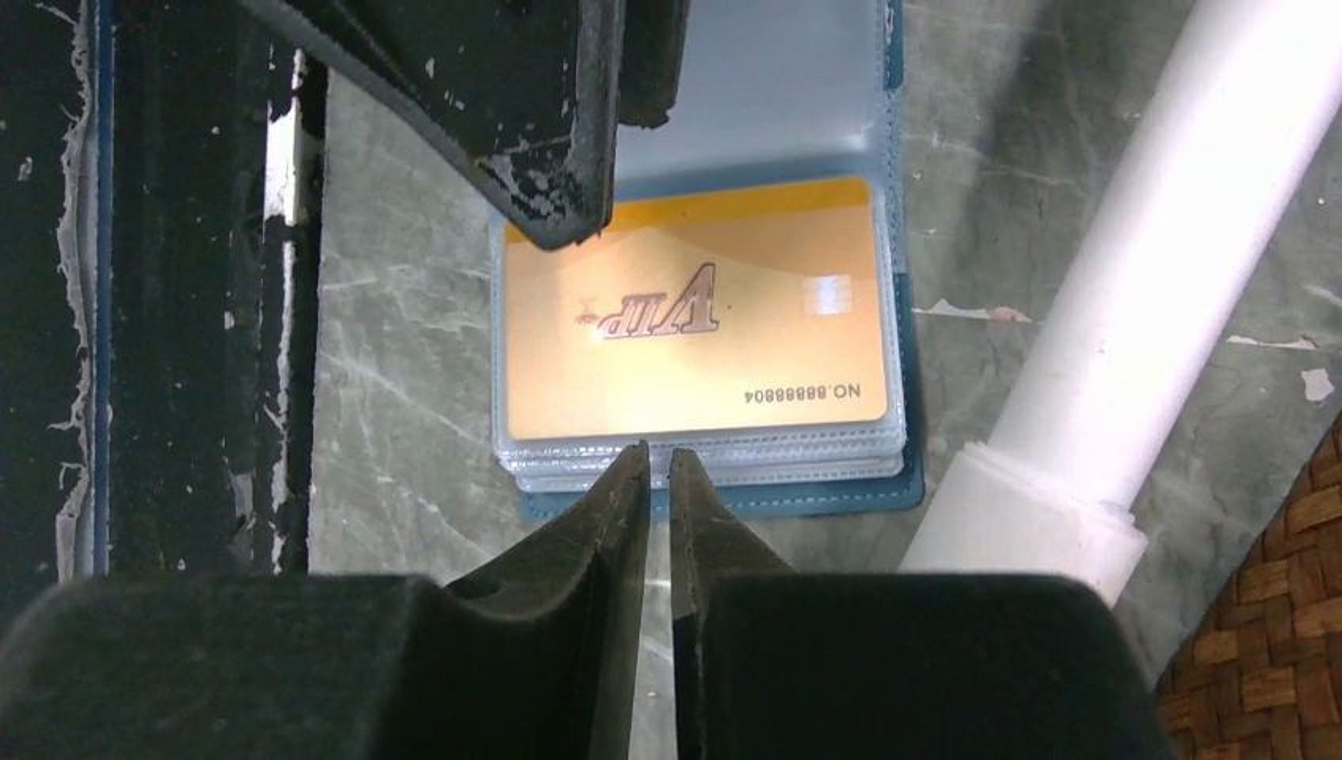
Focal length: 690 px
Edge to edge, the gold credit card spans 53 millimeters.
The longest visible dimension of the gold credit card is 85 millimeters.
